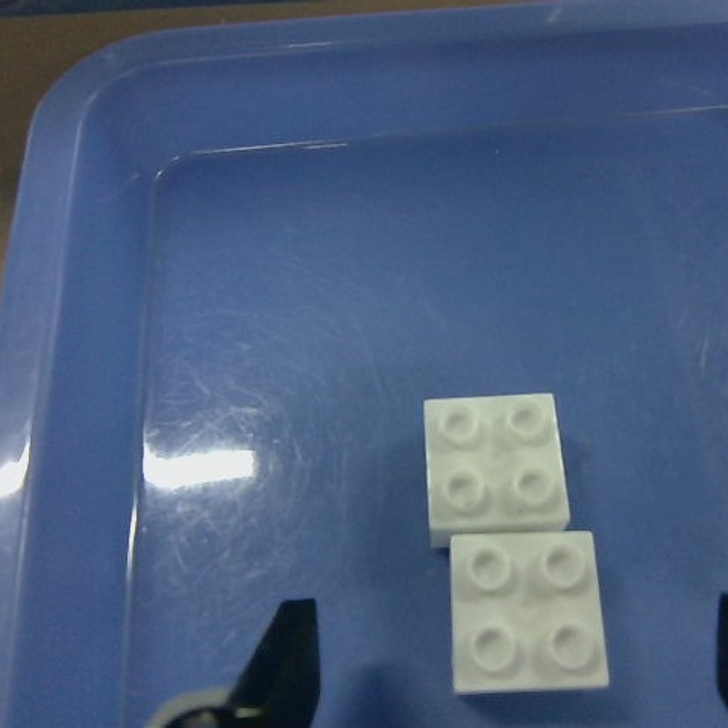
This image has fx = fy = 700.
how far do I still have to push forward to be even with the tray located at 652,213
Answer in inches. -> 2.8 in
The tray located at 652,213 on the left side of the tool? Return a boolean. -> false
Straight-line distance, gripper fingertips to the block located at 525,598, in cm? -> 1.3 cm
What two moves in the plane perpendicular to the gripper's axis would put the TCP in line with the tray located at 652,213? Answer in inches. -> 1.9 in right, 4.0 in up
